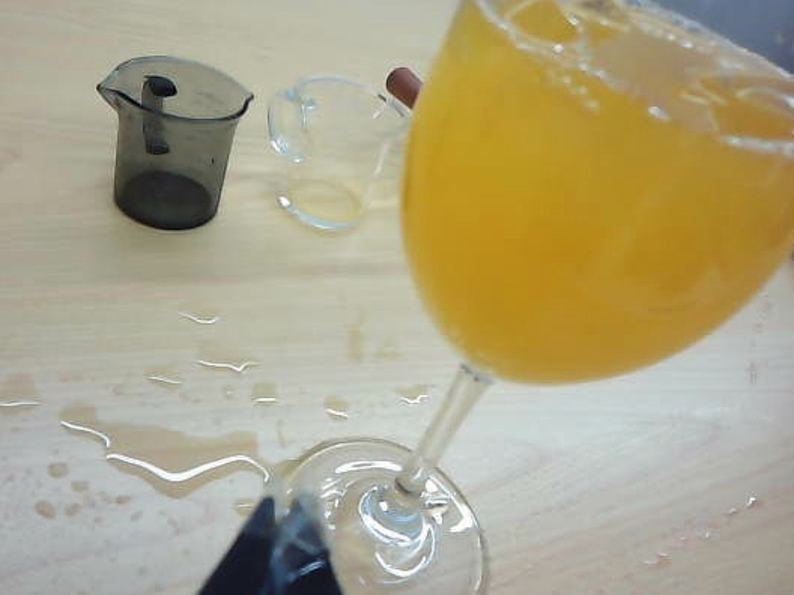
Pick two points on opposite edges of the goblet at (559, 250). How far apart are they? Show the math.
Real size: about 6.3 cm
Opposite edges: (404, 198), (733, 310)
Apparent size = sqrt((733 - 404)^2 + (310 - 198)^2) = 348 px
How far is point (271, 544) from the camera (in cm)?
8.9
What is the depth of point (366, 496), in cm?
23.8
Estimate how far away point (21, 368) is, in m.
0.241
